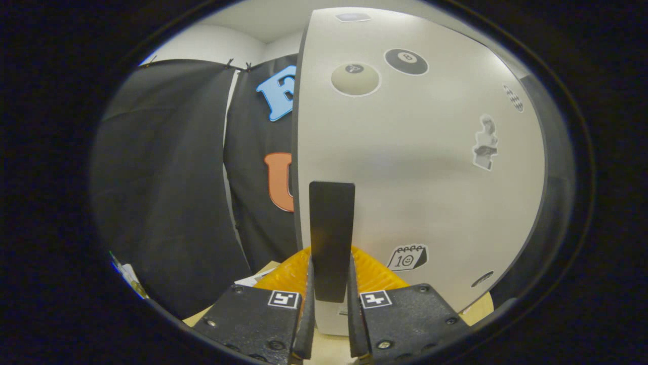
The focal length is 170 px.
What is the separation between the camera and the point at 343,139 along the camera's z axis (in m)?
0.143

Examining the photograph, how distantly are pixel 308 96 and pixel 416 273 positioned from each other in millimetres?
255

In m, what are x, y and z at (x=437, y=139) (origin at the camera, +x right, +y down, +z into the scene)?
(0.099, -0.053, 0.123)

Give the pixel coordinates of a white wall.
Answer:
(203, 45)

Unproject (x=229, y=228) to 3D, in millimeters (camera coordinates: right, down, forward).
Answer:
(-566, 253, 787)

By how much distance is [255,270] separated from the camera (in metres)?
0.860

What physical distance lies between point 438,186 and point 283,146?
68.1 centimetres

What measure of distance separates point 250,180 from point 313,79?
712 mm

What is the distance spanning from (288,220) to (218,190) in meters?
0.440

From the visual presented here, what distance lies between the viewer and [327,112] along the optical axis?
0.141m

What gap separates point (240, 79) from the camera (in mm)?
730

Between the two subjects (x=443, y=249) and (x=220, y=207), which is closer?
(x=443, y=249)

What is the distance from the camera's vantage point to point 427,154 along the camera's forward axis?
129 mm

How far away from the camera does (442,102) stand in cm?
11.1

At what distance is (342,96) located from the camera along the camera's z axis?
135mm

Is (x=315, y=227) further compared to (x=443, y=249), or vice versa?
(x=443, y=249)

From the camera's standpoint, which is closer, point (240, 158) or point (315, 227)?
point (315, 227)

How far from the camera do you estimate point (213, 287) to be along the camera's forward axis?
64.8 cm
